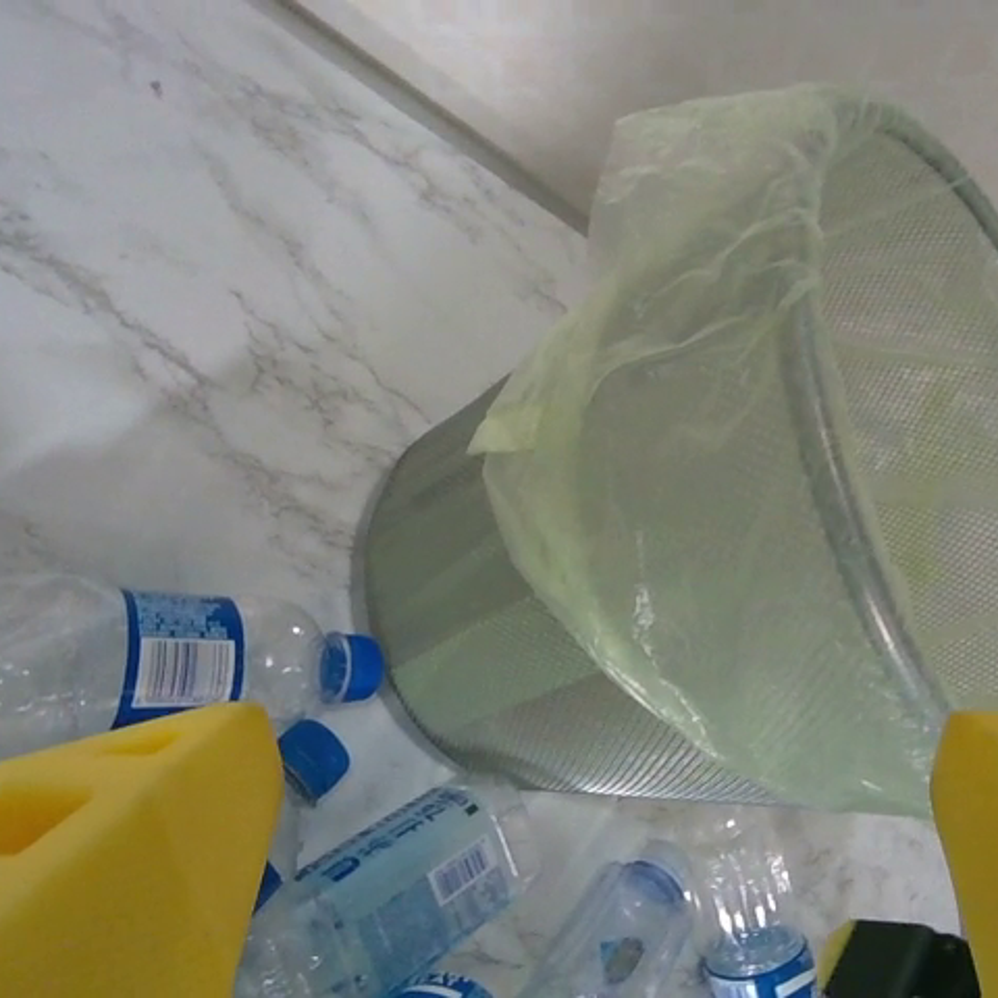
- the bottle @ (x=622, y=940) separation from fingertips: 42.5 cm
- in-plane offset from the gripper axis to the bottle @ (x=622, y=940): 0.9 cm right, 37.1 cm down
